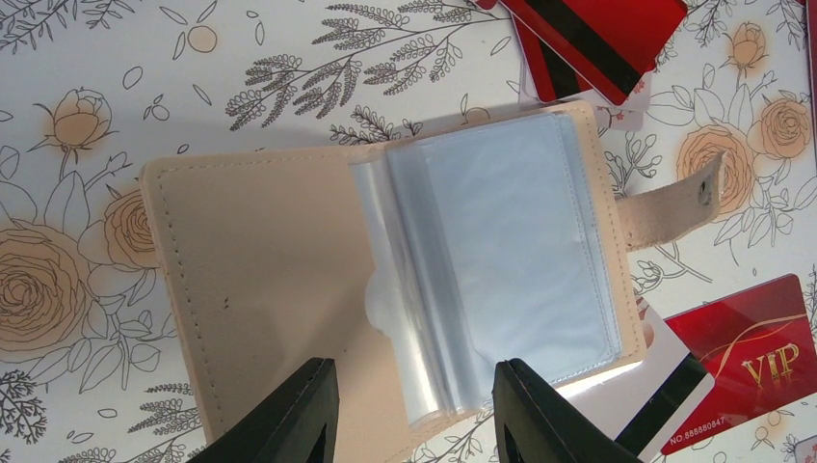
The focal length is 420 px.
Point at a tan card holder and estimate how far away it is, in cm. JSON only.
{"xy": [256, 216], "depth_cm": 13.5}
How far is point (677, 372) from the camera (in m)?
0.170
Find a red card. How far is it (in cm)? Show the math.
Pixel: (747, 333)
Opposite edges: (707, 305), (749, 419)
Size in pixels = √((749 - 707)² + (419 - 305)²) = 121 px
True size ≈ 5.4 cm
Distance from the camera = focal length · true size / size in pixels = 420 · 5.4 / 121 = 18.7 cm
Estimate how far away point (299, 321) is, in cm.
13.9
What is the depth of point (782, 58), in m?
0.181
